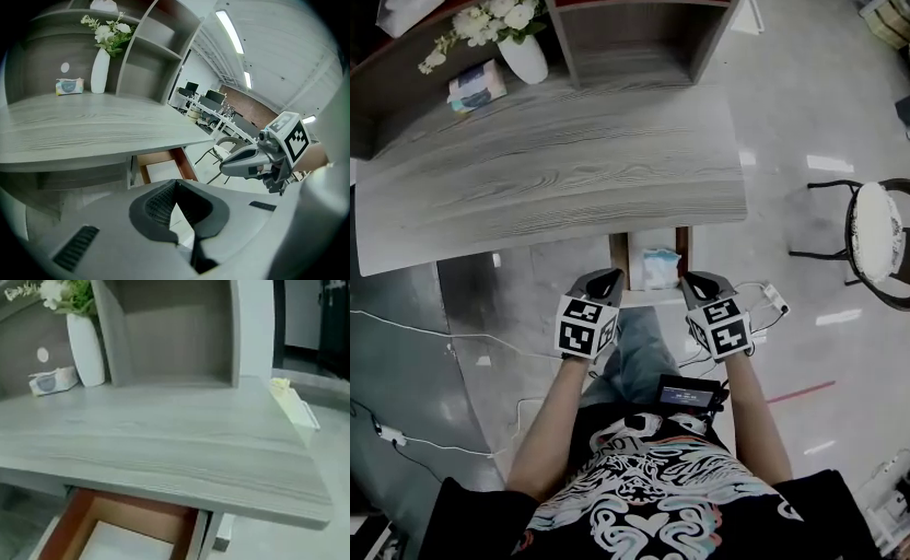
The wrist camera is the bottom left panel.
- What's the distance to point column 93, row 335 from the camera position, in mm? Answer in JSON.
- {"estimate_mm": 502}
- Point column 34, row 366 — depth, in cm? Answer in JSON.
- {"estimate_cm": 62.3}
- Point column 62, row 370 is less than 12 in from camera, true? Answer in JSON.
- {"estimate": false}
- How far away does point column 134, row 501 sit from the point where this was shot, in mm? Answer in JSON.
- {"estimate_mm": 288}
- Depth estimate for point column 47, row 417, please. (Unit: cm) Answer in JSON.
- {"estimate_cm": 35.0}
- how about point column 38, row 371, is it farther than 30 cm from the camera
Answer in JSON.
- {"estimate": true}
